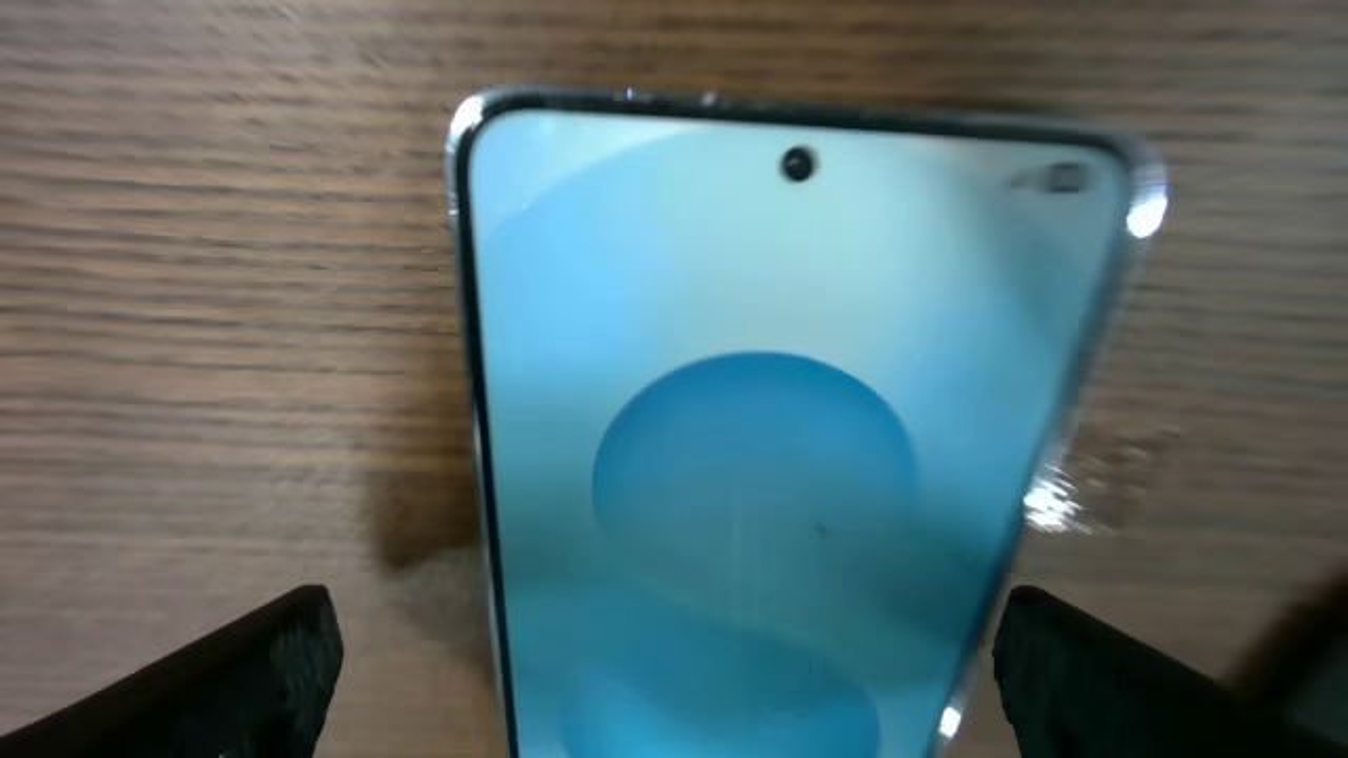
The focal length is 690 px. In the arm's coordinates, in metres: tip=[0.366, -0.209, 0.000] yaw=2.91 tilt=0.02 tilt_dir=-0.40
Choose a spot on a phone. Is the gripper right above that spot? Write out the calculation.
Phone: pixel (788, 287)
Spot straight below the gripper: (668, 620)
Gap right in the picture: about 0.012 m
Gap up in the picture: about 0.048 m
Picture right, in the arm's axes = (cos(yaw), sin(yaw)) = (cos(2.91), sin(2.91)) = (-0.973, 0.230)
Picture up, in the arm's axes = (-sin(yaw), cos(yaw)) = (-0.230, -0.973)
Move = gap right * picture right + gap up * picture up = 0.012 * (-0.973, 0.230) + 0.048 * (-0.230, -0.973) = (-0.023, -0.044) m
Goal = tip + move = (0.366, -0.209) + (-0.023, -0.044) = (0.343, -0.253) m
Distance to move = sqrt((-0.023)^2 + (-0.044)^2) = 0.050 m
Lined up (within 0.02 m)? 0.050 >= 0.02, so no
